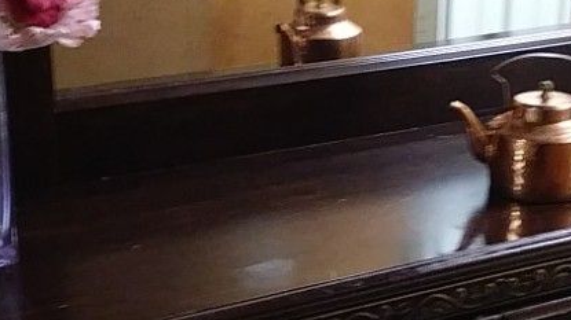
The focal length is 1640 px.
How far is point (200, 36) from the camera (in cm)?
209.6
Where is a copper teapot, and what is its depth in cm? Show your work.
Pixel: (534, 135)
Edge pixels: (524, 54), (545, 203)
Size in pixels = √((545 - 524)² + (203 - 54)²) = 150 px
Physical size ≈ 18.1 cm
Distance = focal length × physical size / size in pixels = 1640 × 18.1 / 150 = 197.9 cm
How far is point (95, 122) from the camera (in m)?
2.040
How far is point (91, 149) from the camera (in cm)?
204.8
